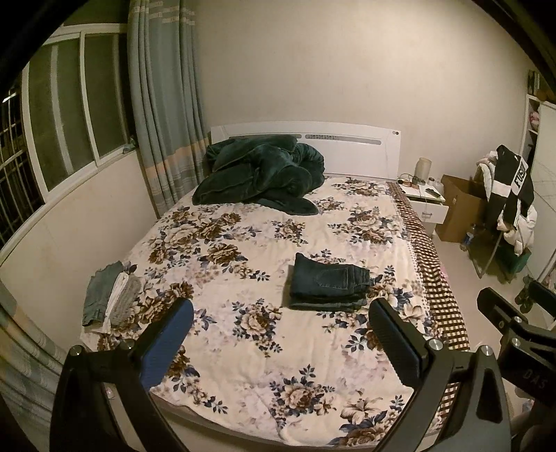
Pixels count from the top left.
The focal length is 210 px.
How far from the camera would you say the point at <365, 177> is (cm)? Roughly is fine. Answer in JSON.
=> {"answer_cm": 182}
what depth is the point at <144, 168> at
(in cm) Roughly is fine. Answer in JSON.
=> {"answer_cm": 141}
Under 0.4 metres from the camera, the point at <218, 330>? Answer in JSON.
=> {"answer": false}
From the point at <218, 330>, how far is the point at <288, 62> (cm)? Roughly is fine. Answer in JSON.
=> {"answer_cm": 204}
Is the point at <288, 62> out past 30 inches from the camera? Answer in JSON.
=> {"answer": true}
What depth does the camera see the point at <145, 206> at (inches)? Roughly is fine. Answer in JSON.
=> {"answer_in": 59}
